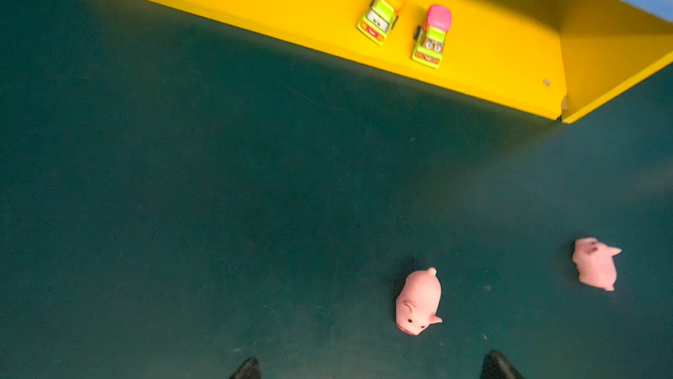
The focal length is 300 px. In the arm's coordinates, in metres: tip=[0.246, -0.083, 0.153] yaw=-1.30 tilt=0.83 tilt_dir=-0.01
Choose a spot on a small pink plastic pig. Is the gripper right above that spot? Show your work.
Small pink plastic pig: pixel (419, 297)
Where the gripper would land: (309, 332)
Gap right in the image ≈ 0.079 m
Gap up in the image ≈ 0.023 m
Image right, in the arm's axes = (cos(yaw), sin(yaw)) = (cos(-1.30), sin(-1.30)) = (0.267, -0.964)
Image up, in the arm's axes = (-sin(yaw), cos(yaw)) = (0.964, 0.267)
Move = gap right * image right + gap up * image up = 0.079 * (0.267, -0.964) + 0.023 * (0.964, 0.267) = (0.043, -0.070) m
New position = tip + move = (0.246, -0.083) + (0.043, -0.070) = (0.289, -0.153) m
Length of the move = sqrt(0.043^2 + (-0.070)^2) = 0.082 m
Lined up (within 0.02 m)? 0.082 >= 0.02, so no
